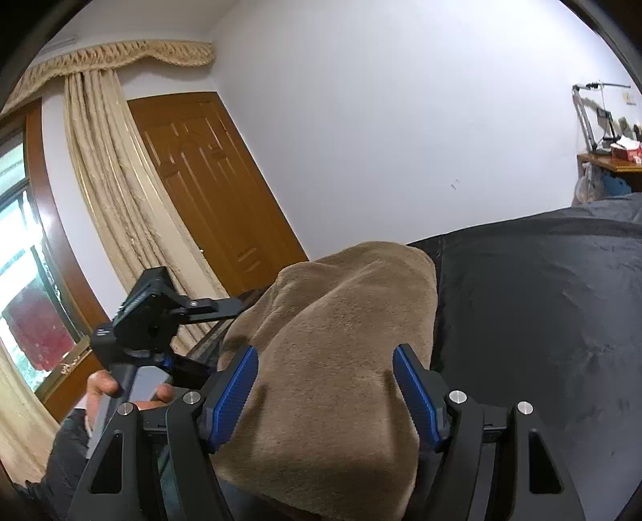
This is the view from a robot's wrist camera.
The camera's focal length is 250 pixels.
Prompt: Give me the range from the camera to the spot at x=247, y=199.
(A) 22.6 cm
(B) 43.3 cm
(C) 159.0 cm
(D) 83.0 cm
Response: (C) 159.0 cm

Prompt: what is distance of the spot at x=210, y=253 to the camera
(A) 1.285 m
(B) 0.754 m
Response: (A) 1.285 m

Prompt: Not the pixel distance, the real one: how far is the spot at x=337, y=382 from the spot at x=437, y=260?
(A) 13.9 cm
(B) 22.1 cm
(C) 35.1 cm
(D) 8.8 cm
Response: (C) 35.1 cm

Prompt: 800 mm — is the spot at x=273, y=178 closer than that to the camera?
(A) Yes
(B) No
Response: (B) No

